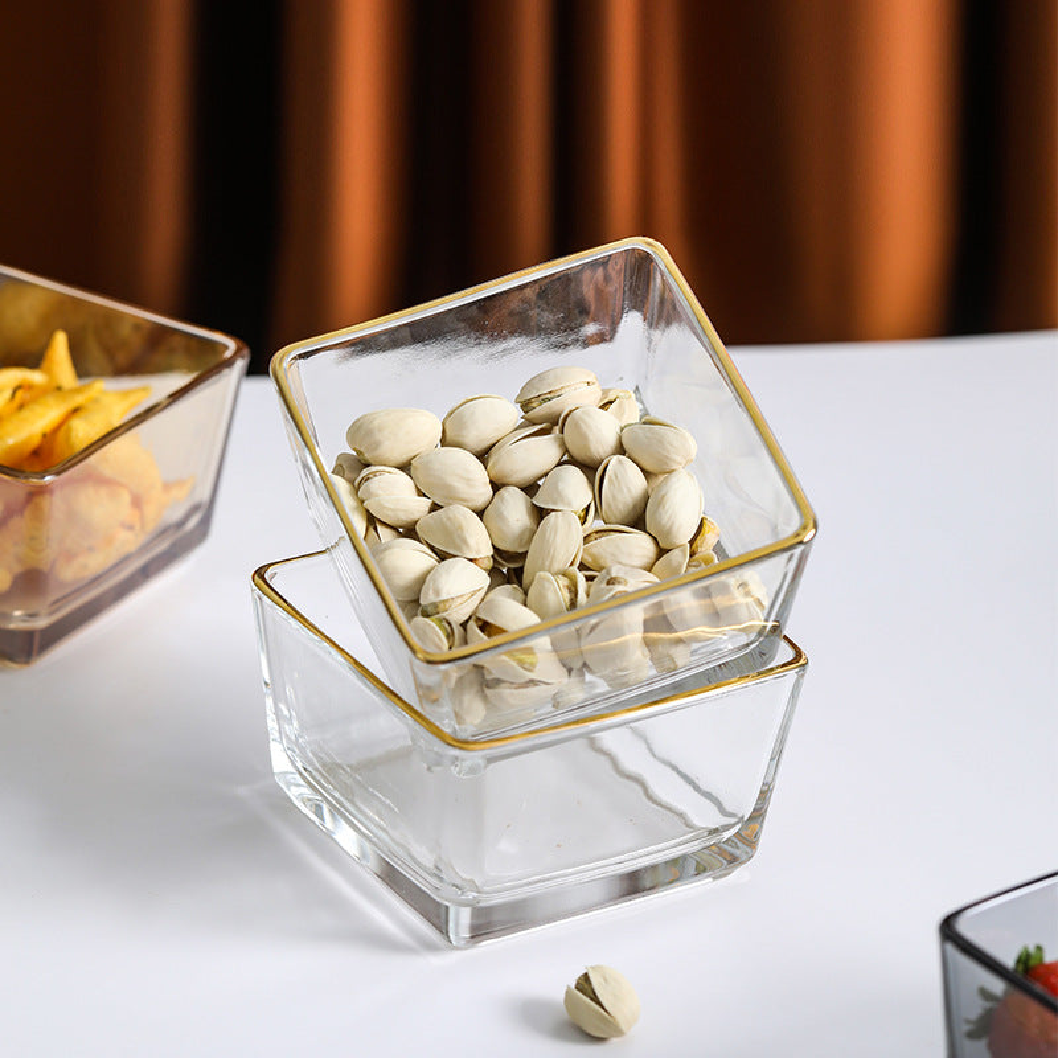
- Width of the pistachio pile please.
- 9.5 centimetres, roughly.
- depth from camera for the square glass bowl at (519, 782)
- Approximately 49.5 centimetres.
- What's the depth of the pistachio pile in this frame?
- 50.1 centimetres from the camera.
